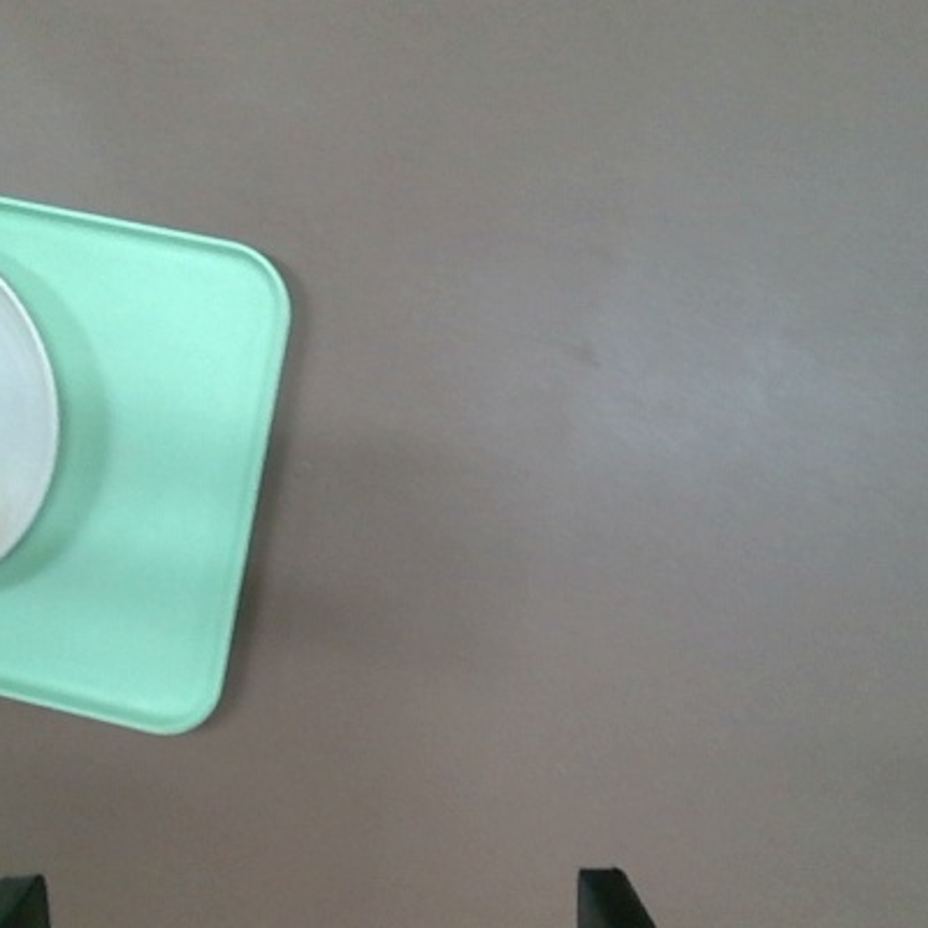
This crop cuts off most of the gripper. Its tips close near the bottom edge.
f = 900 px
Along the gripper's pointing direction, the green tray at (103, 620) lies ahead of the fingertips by 13.2 in.
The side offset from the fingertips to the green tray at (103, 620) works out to 5.4 in to the left.
